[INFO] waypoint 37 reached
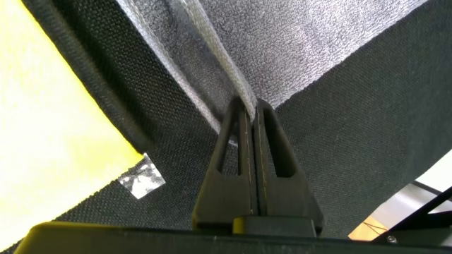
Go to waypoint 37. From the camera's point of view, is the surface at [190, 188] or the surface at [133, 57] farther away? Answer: The surface at [190, 188]
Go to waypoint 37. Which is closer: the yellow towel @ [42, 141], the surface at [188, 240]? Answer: The surface at [188, 240]
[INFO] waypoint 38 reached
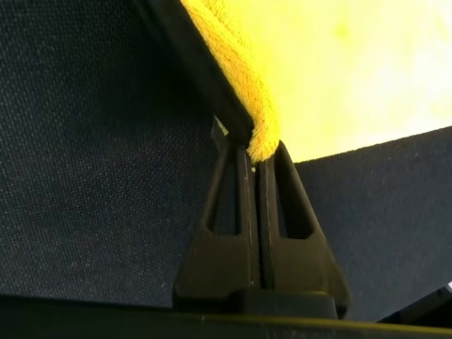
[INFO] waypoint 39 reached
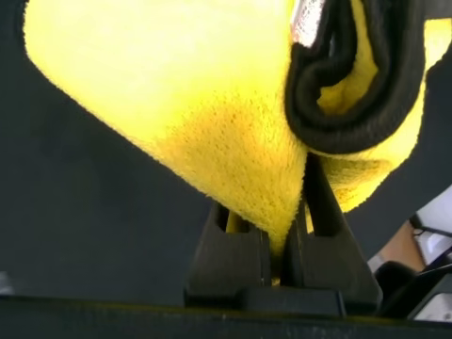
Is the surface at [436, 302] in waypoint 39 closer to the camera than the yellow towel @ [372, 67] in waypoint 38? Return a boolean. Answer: False
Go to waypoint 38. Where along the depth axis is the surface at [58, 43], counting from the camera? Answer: 10.0 centimeters
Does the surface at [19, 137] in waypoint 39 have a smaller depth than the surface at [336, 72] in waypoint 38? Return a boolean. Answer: False
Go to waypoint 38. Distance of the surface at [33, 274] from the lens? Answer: 12.2 centimeters
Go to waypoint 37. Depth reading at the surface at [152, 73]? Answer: 10.4 centimeters
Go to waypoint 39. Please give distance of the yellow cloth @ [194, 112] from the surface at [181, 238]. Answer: 20.6 centimeters
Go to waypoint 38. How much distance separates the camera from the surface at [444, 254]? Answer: 29.8 centimeters
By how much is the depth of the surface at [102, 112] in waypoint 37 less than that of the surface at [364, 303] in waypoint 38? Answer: 16.6 centimeters
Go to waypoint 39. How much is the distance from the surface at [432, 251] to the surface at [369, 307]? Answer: 127.8 centimeters
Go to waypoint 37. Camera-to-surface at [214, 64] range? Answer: 12.1 centimeters
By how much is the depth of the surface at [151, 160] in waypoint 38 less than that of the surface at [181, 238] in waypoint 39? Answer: 14.3 centimeters
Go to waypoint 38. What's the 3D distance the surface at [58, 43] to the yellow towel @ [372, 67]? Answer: 14.6 centimeters
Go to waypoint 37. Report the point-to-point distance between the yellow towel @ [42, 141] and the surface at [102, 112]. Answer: 2.5 centimeters
